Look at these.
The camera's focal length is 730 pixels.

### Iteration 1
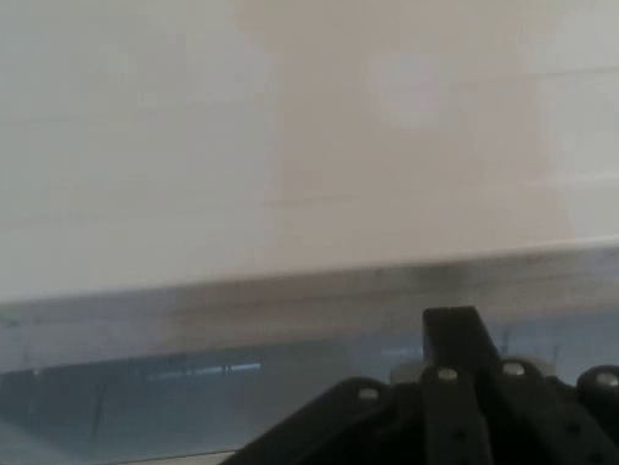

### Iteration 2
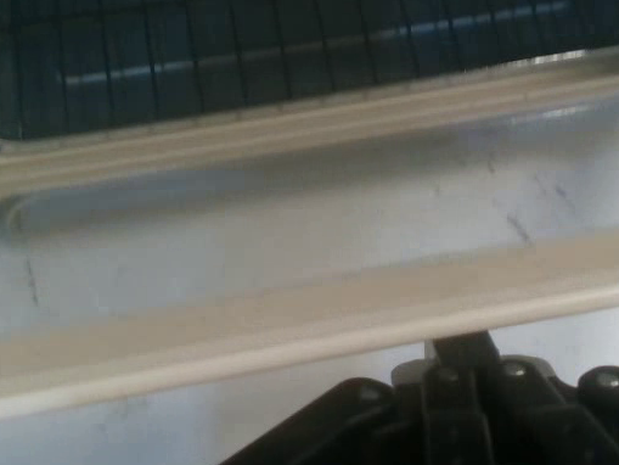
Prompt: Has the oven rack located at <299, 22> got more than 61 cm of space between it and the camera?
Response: Nope.

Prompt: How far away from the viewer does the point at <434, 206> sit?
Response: 40.6 cm.

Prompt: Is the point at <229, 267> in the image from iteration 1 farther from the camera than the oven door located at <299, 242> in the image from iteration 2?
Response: Nope.

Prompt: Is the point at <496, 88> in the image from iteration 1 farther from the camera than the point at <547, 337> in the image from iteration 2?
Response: Nope.

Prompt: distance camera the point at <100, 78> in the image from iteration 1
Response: 21.4 cm.

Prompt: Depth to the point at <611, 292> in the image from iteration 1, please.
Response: 21.2 cm.

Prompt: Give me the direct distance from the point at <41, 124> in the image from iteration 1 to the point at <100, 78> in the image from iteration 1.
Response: 2.1 cm.

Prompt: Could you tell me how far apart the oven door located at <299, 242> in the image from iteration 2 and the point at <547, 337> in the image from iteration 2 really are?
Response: 14.0 cm.

